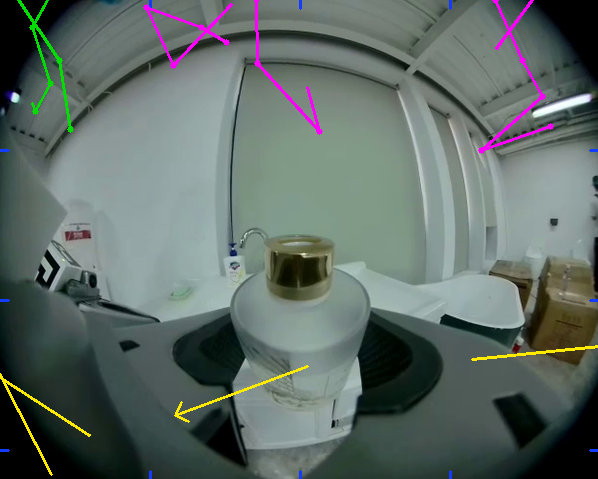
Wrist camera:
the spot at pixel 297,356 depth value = 5 cm
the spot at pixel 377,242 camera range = 94 cm
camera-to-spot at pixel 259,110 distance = 78 cm
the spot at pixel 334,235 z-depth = 89 cm
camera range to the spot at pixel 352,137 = 89 cm
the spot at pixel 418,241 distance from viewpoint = 102 cm
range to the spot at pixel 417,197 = 101 cm
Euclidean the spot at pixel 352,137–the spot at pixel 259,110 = 70 cm
